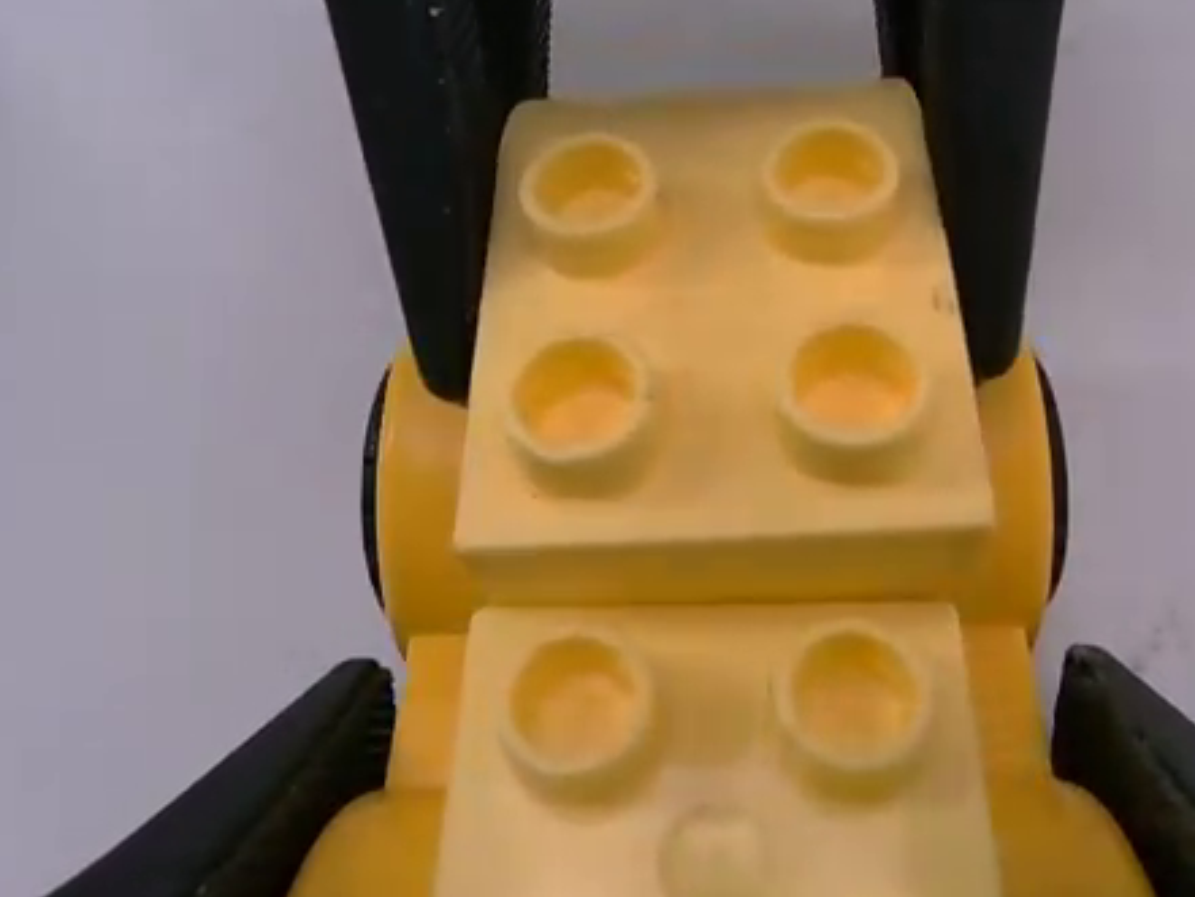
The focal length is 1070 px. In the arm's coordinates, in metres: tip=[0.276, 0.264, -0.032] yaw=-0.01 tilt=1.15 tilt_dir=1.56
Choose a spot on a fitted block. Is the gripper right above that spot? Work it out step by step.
Fitted block: at (705, 787)
Spot straight below the gripper: (721, 716)
Error right in the image ≈ -0.001 m
Error up in the image ≈ -0.017 m
Image right, in the arm's axes = (cos(yaw), sin(yaw)) = (cos(-0.01), sin(-0.01)) = (1.000, -0.010)
Image up, in the arm's axes = (-sin(yaw), cos(yaw)) = (0.010, 1.000)
Move = error right × image right + error up × image up = -0.001 × (1.000, -0.010) + (-0.017) × (0.010, 1.000) = (-0.001, -0.017) m
Goal = tip + move = (0.276, 0.264) + (-0.001, -0.017) = (0.275, 0.247) m
Length of the move = √((-0.001)² + (-0.017)²) = 0.017 m
Lined up (within 0.02 m)? 0.017 < 0.02, so yes
